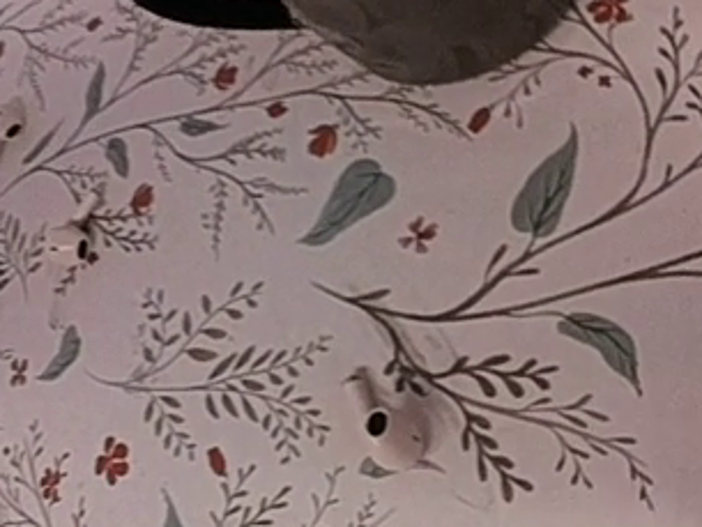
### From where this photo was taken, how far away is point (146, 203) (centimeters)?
28.2 cm.

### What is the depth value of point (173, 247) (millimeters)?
268 mm.

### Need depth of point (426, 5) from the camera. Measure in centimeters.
18.7 cm.

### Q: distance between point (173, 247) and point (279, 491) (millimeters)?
94 mm.

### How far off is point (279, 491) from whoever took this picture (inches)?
8.8 in.

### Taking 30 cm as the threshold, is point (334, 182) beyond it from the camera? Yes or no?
No.

